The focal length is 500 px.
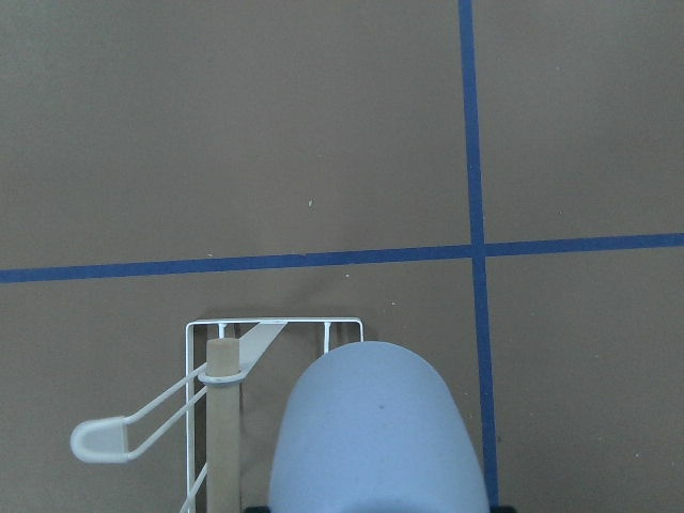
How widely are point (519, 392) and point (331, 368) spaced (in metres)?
0.26

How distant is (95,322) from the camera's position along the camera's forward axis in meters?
0.39

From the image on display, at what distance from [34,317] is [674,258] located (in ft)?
1.63

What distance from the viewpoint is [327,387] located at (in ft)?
0.51

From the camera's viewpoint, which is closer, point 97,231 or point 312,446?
point 312,446

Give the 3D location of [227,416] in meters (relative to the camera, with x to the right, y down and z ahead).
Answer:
(-0.048, 0.066, 0.206)

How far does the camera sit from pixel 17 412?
388mm

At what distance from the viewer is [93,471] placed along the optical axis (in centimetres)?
38.6

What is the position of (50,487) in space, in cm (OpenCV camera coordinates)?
(-22.9, 18.0, 38.7)

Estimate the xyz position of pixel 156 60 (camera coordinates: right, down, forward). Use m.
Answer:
(-0.144, -0.154, 0.385)

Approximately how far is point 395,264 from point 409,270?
0.038 ft

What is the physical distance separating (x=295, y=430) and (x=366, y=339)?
9.35 inches

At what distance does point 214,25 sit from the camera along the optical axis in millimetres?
384

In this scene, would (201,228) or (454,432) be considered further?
(201,228)

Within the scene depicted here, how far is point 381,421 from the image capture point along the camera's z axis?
0.443 ft

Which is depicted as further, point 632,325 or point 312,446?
point 632,325

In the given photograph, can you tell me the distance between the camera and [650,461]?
37.6cm

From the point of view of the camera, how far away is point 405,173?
1.249 feet

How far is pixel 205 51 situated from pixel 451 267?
25.3 centimetres

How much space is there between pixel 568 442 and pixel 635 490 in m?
0.06

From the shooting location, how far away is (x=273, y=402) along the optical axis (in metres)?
0.38
